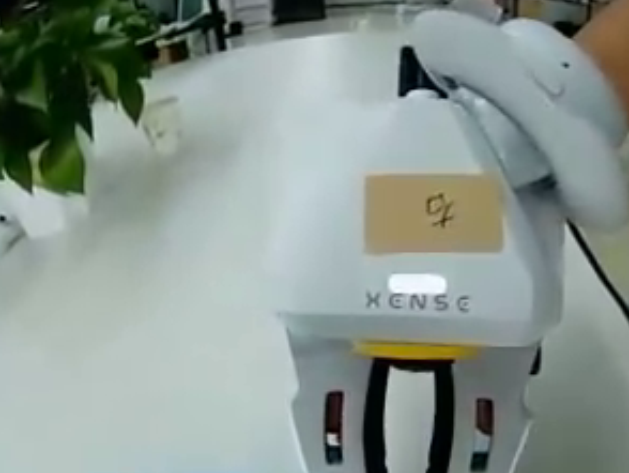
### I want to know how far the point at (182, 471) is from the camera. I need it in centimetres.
24.3

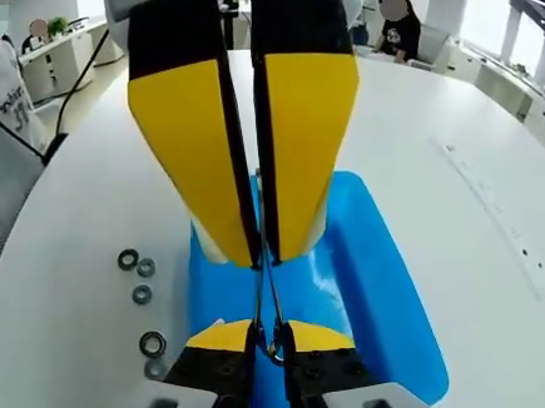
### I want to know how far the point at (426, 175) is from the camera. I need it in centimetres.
28.8

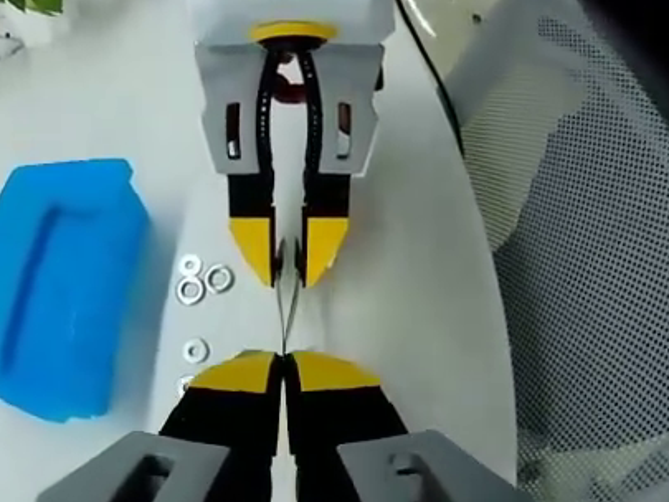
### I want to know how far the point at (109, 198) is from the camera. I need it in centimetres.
21.1

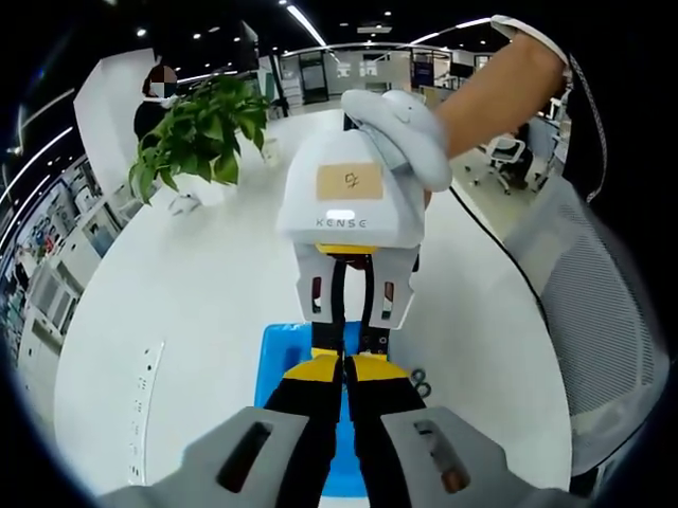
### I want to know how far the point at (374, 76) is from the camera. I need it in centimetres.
411.6

